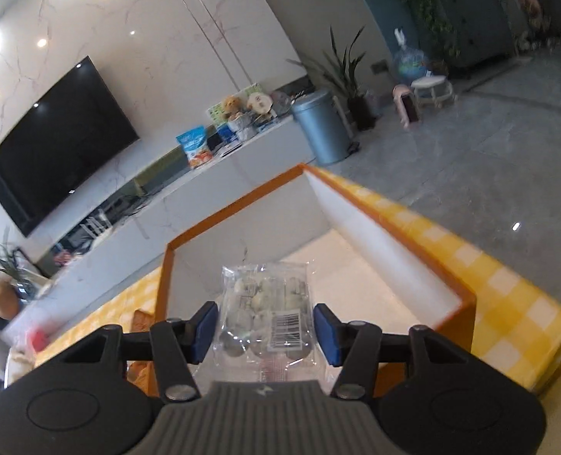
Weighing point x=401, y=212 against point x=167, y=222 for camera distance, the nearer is point x=401, y=212.
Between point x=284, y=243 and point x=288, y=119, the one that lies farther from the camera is point x=288, y=119.
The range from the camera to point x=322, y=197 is 0.35 m.
